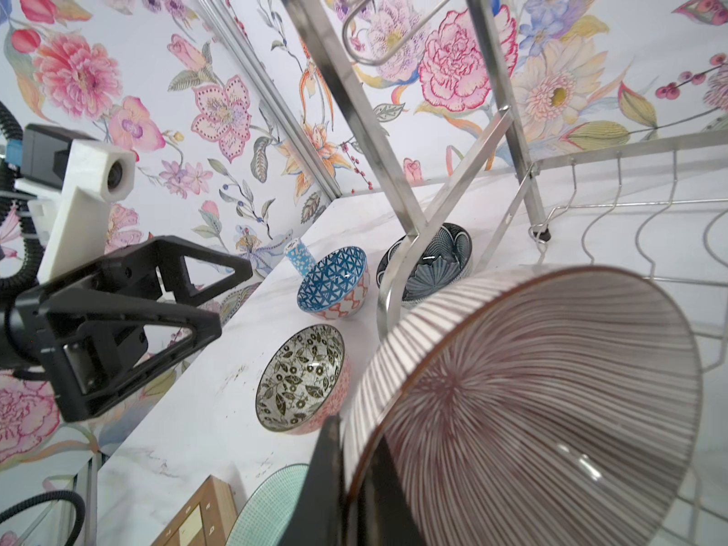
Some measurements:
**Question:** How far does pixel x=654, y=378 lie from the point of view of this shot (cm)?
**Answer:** Roughly 11 cm.

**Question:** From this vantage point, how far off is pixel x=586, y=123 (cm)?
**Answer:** Roughly 42 cm.

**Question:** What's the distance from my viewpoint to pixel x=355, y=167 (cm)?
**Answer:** Roughly 75 cm.

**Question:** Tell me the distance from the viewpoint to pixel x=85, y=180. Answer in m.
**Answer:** Roughly 0.17 m.

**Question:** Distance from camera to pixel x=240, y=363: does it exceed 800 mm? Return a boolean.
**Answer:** False

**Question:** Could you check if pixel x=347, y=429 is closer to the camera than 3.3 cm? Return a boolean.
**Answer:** False

